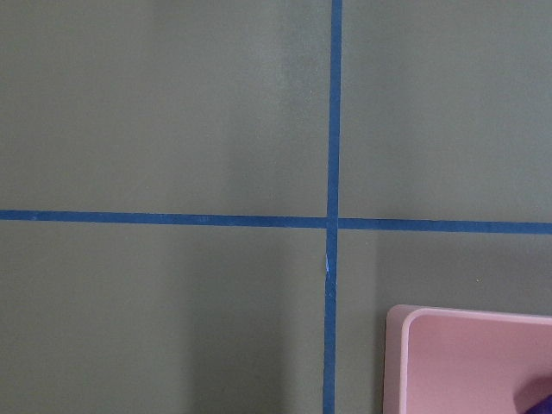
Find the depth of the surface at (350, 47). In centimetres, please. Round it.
38 cm
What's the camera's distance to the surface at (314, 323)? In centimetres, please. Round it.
36 cm
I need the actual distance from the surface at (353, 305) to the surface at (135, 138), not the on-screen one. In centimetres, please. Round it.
26 cm
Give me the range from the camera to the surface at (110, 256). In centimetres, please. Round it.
38 cm
